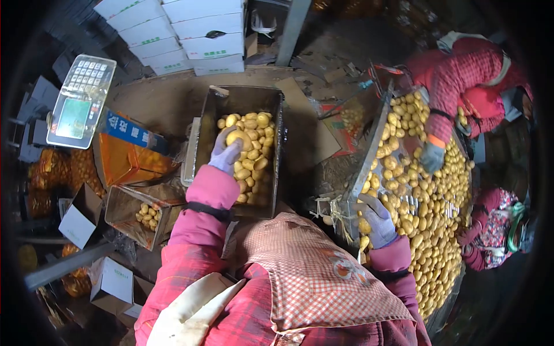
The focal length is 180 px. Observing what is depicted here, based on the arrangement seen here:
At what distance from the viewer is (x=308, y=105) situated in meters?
1.178

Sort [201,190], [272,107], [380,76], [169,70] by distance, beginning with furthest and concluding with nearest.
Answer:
1. [169,70]
2. [380,76]
3. [272,107]
4. [201,190]

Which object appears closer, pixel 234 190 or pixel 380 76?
pixel 234 190

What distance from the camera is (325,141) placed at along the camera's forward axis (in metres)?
1.199

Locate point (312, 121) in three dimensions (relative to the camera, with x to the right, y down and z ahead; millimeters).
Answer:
(287, -342, 1194)

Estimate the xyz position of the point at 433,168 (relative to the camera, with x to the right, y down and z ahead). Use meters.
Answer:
(0.588, -0.006, 0.440)

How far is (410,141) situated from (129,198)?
126.4 cm

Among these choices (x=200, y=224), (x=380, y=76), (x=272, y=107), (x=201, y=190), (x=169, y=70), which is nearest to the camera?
(x=200, y=224)

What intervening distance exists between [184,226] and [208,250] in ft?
0.210

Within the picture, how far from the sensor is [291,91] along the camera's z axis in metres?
1.193

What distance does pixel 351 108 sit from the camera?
1.091m

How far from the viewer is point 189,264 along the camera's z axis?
0.642 feet

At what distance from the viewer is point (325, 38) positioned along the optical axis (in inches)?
45.88

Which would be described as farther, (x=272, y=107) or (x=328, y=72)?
(x=328, y=72)

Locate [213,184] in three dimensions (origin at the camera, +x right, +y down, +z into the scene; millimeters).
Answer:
(-112, 28, 331)

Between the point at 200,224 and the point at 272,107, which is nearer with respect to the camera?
the point at 200,224

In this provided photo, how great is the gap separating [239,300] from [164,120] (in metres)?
1.332

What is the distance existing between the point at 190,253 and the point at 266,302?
0.487 feet

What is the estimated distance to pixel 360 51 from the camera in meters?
1.378

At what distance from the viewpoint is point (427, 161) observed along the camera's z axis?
0.442m

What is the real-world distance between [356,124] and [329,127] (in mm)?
214

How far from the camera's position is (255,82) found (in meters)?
1.235

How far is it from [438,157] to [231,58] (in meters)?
1.257
